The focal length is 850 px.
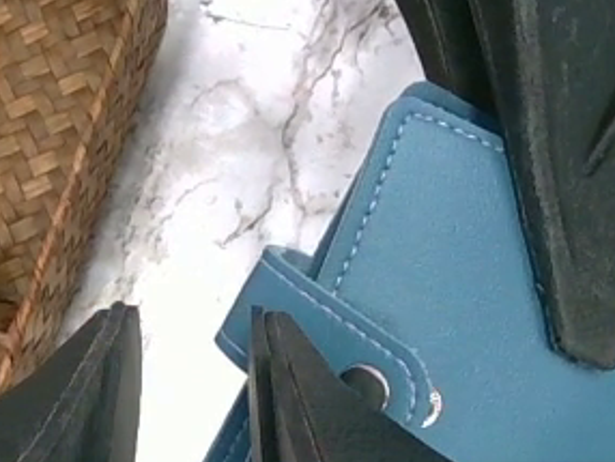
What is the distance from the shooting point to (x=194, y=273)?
0.352 m

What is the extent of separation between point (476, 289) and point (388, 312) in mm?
17

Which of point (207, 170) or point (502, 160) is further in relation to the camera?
point (207, 170)

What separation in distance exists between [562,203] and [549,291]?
0.053 feet

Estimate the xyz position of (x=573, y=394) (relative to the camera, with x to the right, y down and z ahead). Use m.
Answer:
(0.050, 0.031, 0.164)

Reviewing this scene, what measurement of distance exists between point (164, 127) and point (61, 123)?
0.142 feet

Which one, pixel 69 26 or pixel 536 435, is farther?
pixel 69 26

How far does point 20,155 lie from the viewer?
0.344 m

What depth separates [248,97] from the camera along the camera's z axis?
1.173 feet

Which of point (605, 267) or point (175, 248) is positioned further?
point (175, 248)

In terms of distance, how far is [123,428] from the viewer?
0.141m

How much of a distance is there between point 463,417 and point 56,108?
0.246 meters

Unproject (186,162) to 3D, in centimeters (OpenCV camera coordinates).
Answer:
(-5.2, -2.9, 35.3)

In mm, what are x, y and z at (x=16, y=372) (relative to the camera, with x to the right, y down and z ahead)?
(-98, 48, 276)

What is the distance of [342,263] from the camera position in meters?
0.153

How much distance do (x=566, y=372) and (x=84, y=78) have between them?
0.821 ft

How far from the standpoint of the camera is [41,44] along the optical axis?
34.6 cm

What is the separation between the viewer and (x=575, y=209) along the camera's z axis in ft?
0.509

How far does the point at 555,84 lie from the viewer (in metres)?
0.153

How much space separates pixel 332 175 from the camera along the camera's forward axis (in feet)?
1.183

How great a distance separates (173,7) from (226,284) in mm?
120
